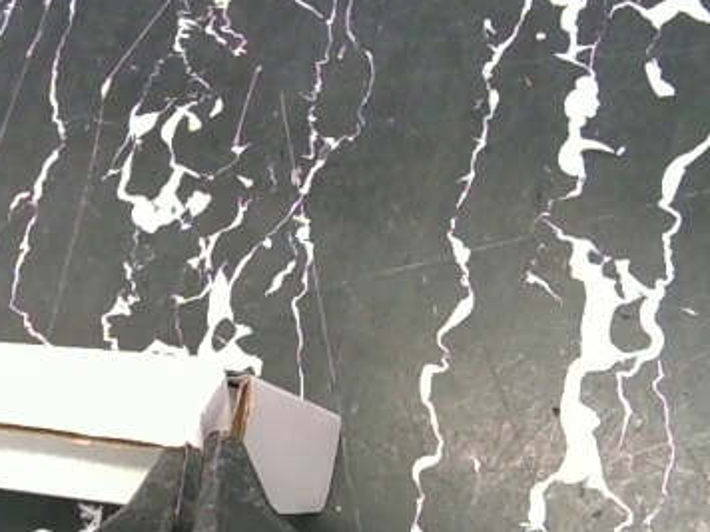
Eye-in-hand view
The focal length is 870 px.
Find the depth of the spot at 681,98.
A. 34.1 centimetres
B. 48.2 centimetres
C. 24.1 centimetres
C. 24.1 centimetres
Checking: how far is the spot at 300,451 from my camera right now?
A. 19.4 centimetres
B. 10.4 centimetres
A. 19.4 centimetres
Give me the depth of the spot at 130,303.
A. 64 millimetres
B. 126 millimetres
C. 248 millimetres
C. 248 millimetres
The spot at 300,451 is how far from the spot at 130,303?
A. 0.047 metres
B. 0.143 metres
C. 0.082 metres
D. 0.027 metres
C. 0.082 metres
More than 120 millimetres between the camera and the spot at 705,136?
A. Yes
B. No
A. Yes
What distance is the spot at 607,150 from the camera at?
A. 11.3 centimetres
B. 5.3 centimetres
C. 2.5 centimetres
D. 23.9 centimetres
D. 23.9 centimetres
